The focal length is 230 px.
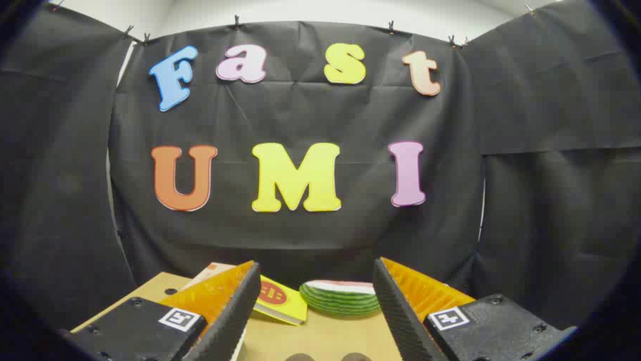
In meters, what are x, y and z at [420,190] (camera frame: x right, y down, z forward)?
(0.412, 0.051, 0.880)

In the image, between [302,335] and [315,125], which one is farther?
[315,125]

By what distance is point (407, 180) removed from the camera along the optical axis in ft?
2.873

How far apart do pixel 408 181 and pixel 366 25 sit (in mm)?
853

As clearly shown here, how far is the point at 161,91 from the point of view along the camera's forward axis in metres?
0.781

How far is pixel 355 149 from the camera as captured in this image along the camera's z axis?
871mm

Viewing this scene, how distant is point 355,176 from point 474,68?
34.61 inches

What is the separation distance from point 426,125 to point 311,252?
75.7 cm

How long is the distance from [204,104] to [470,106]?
1201 mm

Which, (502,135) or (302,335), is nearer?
(302,335)

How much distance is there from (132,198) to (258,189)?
2.099 feet

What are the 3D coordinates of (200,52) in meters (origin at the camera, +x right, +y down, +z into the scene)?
(-0.566, -0.680, 0.790)

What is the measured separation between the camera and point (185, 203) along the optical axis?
82.8 cm

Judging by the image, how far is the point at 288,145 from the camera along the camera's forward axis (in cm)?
86.0

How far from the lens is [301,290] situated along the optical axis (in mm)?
685

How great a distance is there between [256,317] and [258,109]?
2.903 feet

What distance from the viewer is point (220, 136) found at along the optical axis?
2.738ft

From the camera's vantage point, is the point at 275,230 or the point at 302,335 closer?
the point at 302,335

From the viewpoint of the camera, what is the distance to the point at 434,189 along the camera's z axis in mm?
886

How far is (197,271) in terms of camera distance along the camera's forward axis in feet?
2.731

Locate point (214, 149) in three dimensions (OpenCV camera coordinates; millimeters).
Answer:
(-421, -138, 834)
